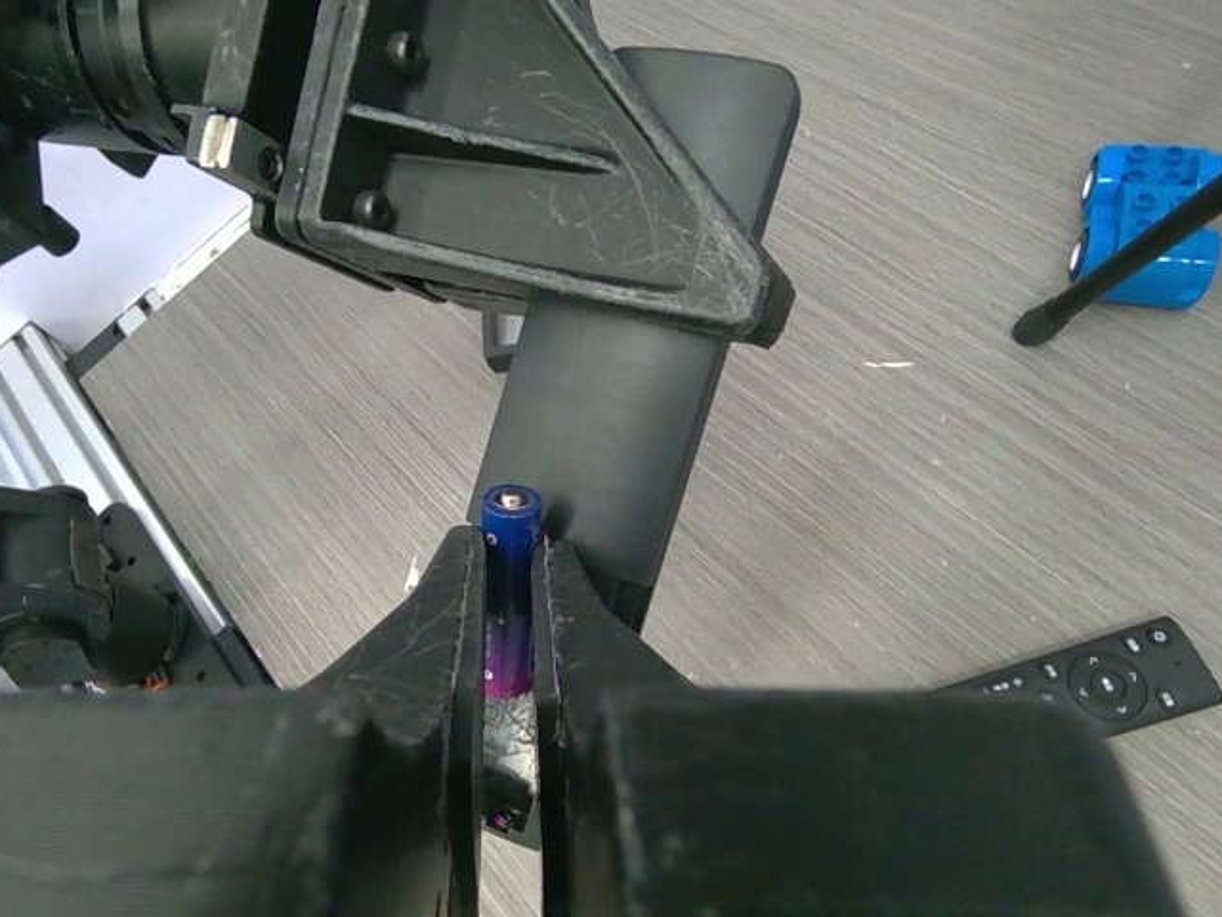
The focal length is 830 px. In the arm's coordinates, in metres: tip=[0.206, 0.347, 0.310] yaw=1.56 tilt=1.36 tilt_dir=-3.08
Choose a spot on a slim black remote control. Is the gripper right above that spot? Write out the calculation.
Slim black remote control: at (1129, 677)
Where the gripper would land: (512, 554)
Offset right in the image ≈ 0.192 m
Offset up in the image ≈ 0.026 m, ignoring height (the point only appears below the landing spot because of the viewpoint)
Image right, in the arm's axes = (cos(yaw), sin(yaw)) = (cos(1.56), sin(1.56)) = (0.011, 1.000)
Image up, in the arm's axes = (-sin(yaw), cos(yaw)) = (-1.000, 0.011)
Move = offset right * image right + offset up * image up = 0.192 * (0.011, 1.000) + 0.026 * (-1.000, 0.011) = (-0.024, 0.192) m
Target = tip + move = (0.206, 0.347) + (-0.024, 0.192) = (0.182, 0.539) m
Distance to move = sqrt((-0.024)^2 + 0.192^2) = 0.193 m
Lined up (within 0.02 m)? 0.193 >= 0.02, so no
